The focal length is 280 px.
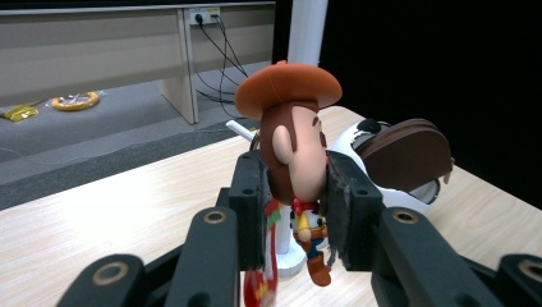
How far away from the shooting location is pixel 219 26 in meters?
1.626

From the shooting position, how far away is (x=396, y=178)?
12.39 inches

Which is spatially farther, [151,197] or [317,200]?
[151,197]

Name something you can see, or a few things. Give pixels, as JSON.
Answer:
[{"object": "red tag", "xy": [260, 288]}]

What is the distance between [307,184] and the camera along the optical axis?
3.56 inches

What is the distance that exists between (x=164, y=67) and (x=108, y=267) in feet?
5.519

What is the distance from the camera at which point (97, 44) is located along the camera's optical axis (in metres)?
1.298

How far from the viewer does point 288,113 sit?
3.75 inches

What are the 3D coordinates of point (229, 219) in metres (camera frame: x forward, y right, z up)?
(0.068, -0.010, -0.016)

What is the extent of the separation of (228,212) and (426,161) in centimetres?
29.8

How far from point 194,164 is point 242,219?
38.2 cm

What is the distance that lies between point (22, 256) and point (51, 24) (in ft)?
4.170

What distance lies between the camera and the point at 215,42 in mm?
1666

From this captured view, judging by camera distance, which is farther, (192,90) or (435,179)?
(192,90)

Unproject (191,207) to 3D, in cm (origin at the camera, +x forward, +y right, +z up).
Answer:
(36.4, -10.5, -7.1)

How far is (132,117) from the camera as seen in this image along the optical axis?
191.2 cm

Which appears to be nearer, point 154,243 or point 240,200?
point 240,200

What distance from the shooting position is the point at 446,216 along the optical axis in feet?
1.254
